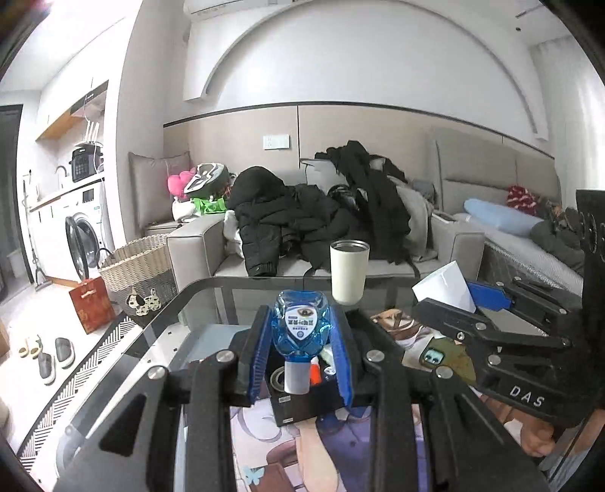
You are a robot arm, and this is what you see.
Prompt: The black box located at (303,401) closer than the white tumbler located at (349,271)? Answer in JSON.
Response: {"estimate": true}

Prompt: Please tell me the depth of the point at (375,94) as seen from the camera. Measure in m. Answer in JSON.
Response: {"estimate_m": 1.274}

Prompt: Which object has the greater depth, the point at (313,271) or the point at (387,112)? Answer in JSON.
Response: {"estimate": "point at (387,112)"}

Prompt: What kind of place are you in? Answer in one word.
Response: Apartment

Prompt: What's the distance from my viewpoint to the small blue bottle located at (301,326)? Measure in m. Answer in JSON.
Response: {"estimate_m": 0.112}

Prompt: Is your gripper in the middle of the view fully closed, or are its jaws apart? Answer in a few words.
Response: Jaws apart, partly open

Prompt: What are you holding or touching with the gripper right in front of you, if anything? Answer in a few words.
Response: A blue bottle with a white cap

